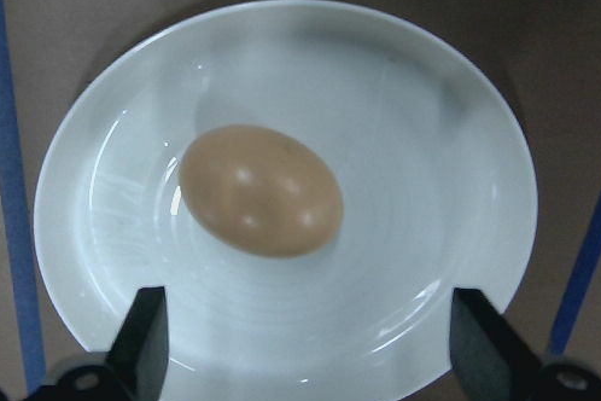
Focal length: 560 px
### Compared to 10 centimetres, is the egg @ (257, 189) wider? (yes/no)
No.

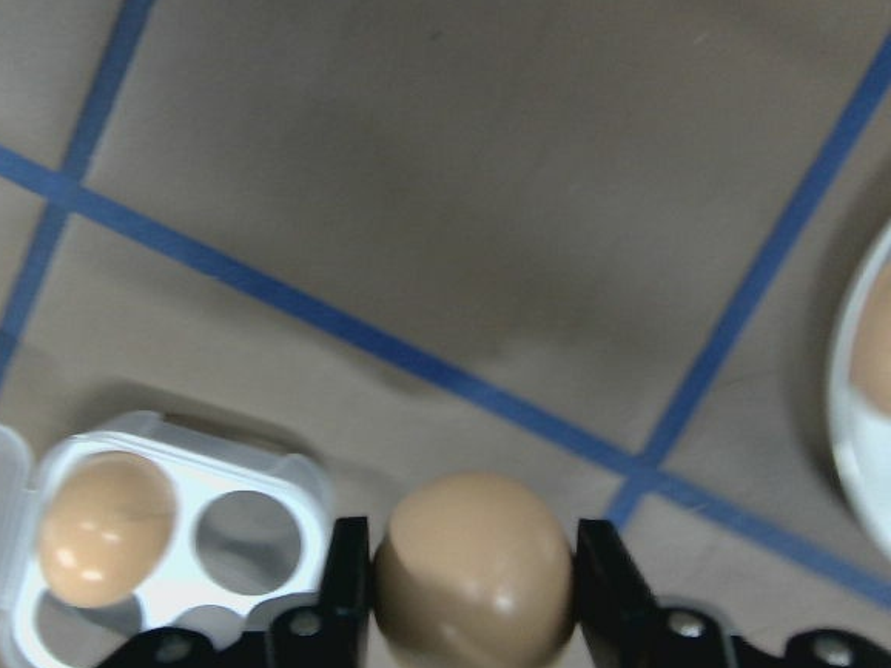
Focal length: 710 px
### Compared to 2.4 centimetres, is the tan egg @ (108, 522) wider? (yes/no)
Yes.

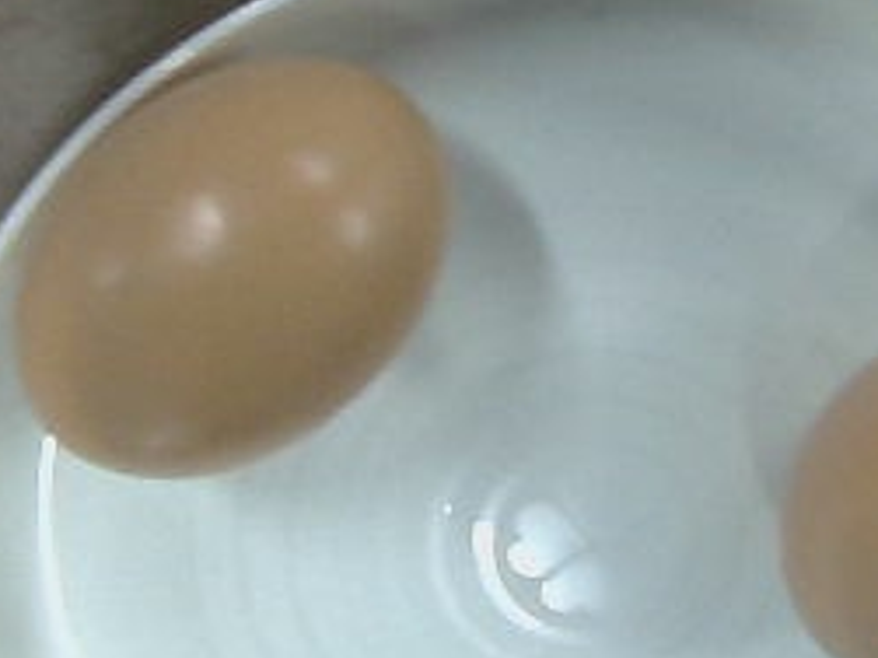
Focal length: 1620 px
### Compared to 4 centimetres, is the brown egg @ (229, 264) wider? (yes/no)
Yes.

